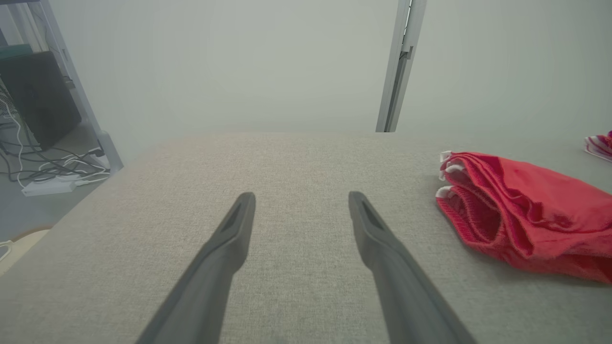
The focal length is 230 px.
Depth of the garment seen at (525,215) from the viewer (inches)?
~6.8 inches
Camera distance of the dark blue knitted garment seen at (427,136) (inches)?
This photo doesn't show any dark blue knitted garment.
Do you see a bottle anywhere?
no
